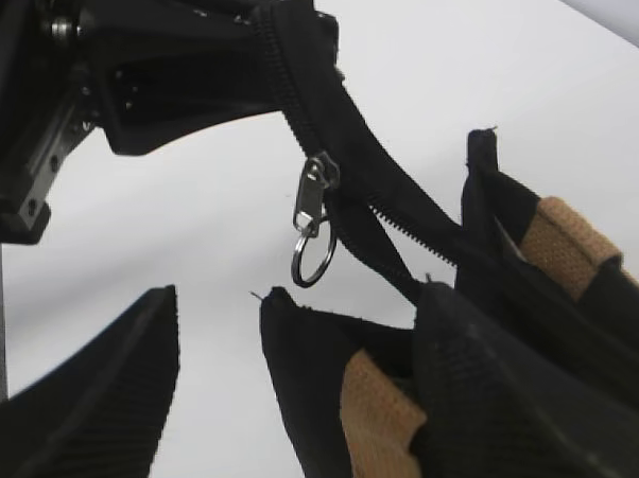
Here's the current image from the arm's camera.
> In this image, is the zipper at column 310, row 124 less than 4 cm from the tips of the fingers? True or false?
False
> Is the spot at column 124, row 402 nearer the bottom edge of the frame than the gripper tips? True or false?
True
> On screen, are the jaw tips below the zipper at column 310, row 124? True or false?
True
